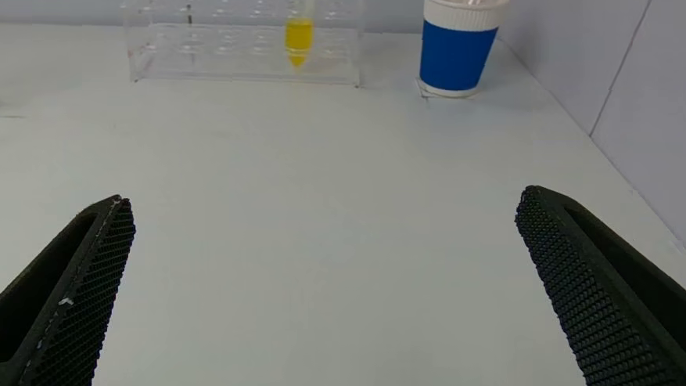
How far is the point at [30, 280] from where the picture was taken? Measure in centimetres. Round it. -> Somewhere near 9 cm.
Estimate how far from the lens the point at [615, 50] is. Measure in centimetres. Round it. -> It's roughly 45 cm from the lens.
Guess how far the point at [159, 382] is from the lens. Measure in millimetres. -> About 231 mm.
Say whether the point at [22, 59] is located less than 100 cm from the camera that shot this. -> Yep
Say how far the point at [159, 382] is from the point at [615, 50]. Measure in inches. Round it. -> ~17 in
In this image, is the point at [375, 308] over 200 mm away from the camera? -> Yep
